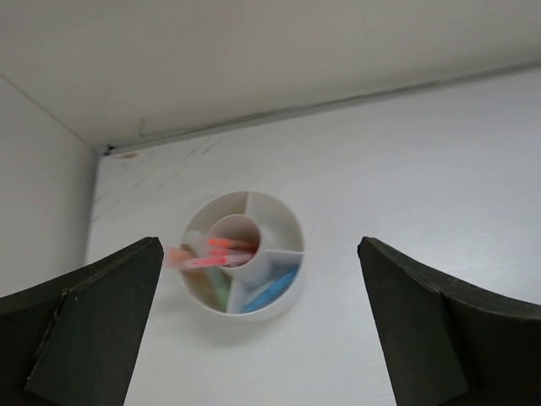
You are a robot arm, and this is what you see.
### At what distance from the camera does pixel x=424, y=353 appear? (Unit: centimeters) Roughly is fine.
Pixel x=424, y=353 sits about 9 centimeters away.

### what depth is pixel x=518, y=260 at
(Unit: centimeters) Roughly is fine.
It's 41 centimeters away.

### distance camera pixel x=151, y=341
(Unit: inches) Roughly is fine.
Estimated at 17 inches.

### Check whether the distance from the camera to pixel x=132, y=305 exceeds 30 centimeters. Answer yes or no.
No.

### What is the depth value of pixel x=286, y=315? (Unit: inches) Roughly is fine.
17 inches or so.

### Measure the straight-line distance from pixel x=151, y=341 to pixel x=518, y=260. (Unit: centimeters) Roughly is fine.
Roughly 49 centimeters in a straight line.

